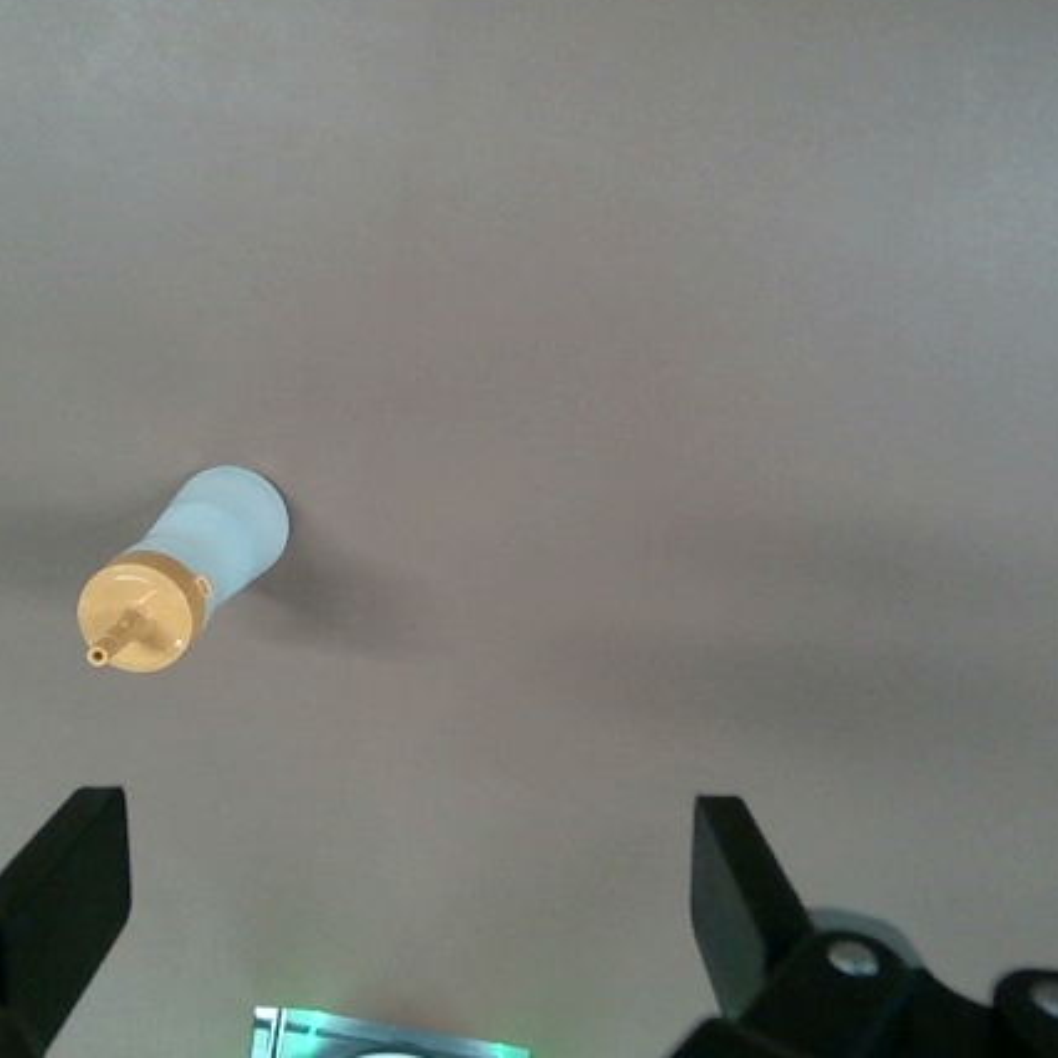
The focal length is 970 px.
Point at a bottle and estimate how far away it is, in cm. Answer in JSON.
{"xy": [217, 536], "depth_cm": 49.7}
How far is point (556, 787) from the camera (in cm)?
62.3
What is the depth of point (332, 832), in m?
0.64
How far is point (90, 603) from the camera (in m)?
0.43
